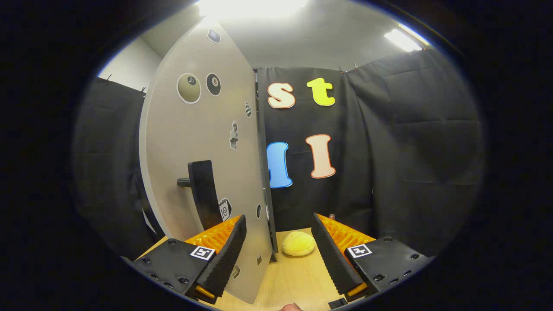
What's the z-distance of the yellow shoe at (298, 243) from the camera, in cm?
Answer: 57.4cm
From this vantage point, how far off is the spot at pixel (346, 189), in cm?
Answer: 86.1cm
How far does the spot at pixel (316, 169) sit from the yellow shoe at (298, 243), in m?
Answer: 0.523m
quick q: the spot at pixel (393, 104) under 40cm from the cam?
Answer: nope
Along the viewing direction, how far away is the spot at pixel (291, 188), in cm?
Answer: 89.1cm
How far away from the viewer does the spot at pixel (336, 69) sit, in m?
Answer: 0.876m
